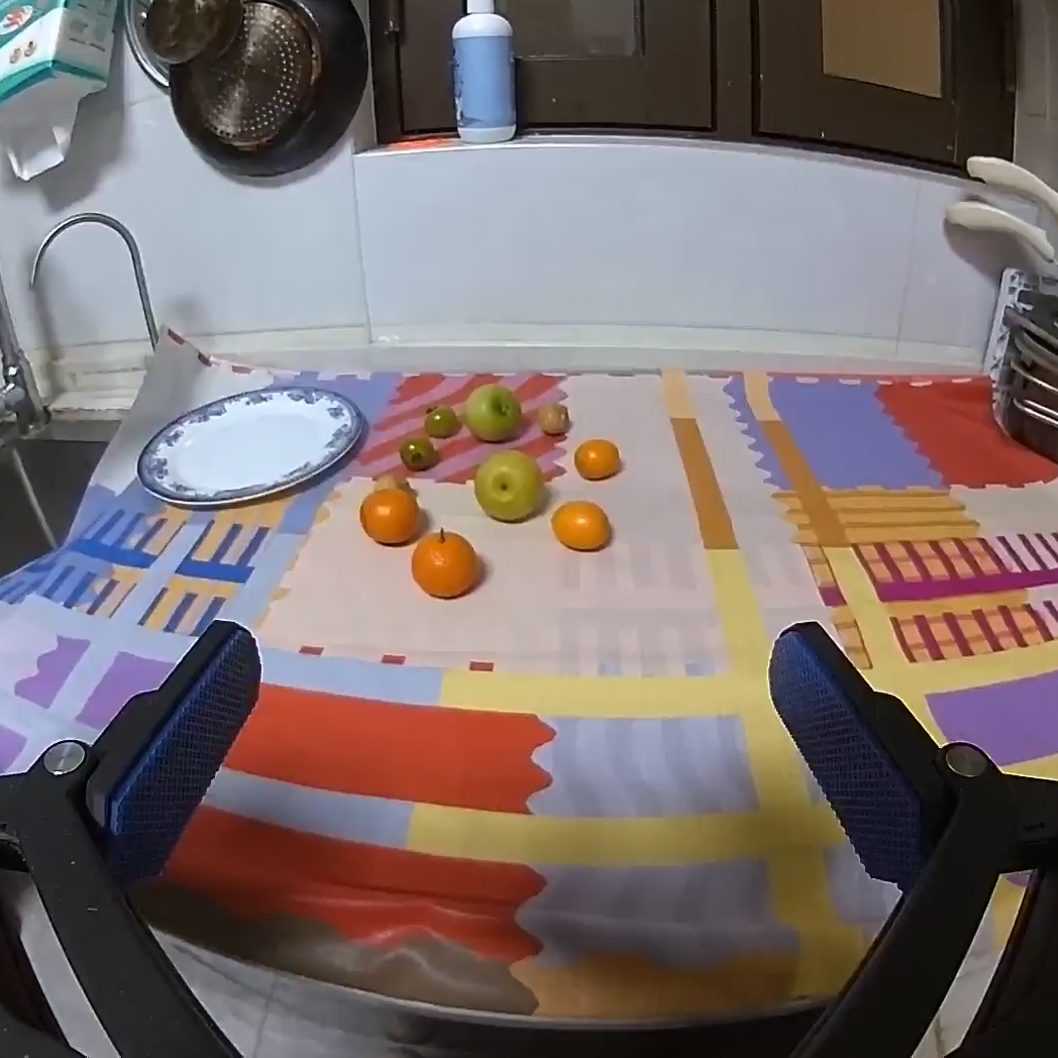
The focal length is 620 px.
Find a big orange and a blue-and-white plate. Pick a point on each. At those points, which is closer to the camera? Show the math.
Big orange: pixel (441, 558), depth ~ 36.4 cm
Blue-and-white plate: pixel (255, 444), depth ~ 55.0 cm
Comparison: 36.4 < 55.0
Closer: big orange
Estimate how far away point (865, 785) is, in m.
0.067
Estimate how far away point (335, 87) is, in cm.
50.4
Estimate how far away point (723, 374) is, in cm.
62.2
